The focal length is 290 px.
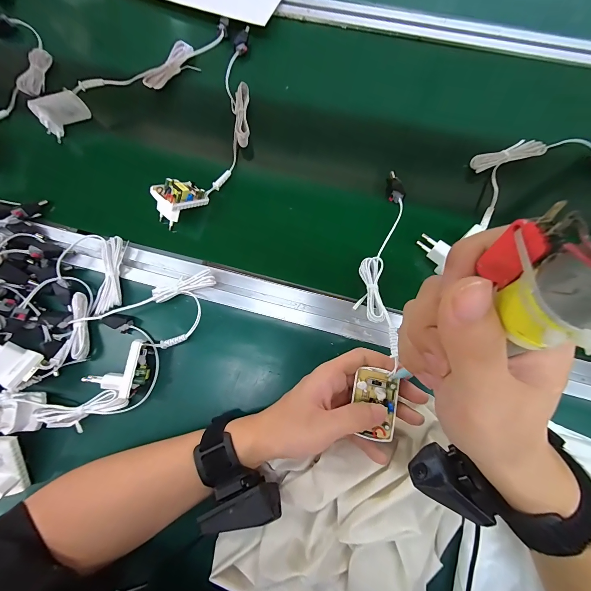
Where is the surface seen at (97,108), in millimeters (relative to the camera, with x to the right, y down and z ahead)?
(-282, -266, 407)

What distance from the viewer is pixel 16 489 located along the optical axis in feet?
0.945

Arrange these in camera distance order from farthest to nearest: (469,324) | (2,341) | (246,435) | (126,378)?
(2,341)
(126,378)
(246,435)
(469,324)

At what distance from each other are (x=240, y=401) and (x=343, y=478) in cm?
13.0

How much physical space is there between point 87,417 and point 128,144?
407 mm

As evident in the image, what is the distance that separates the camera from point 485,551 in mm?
257

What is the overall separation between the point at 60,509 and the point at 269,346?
8.77 inches

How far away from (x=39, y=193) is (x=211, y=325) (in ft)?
1.185

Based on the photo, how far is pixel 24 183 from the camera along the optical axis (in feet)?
1.377

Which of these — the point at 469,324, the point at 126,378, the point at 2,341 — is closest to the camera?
the point at 469,324

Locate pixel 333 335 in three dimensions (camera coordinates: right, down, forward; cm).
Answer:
(4.3, 4.5, 32.3)

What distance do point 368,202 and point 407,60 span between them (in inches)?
8.33

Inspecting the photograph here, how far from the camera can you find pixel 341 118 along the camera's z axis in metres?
0.466

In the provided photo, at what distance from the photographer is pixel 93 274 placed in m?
0.366

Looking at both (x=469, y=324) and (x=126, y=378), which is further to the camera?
(x=126, y=378)

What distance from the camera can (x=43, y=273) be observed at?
0.338 metres

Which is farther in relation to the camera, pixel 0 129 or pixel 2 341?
pixel 0 129

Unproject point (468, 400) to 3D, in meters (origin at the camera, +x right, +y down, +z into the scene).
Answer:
(0.072, 0.043, 0.118)

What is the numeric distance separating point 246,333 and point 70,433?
0.214m

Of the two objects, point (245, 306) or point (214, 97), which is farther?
point (214, 97)

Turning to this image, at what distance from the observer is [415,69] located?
440 mm

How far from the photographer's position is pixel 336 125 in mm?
468

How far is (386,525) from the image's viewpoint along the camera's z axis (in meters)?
0.240
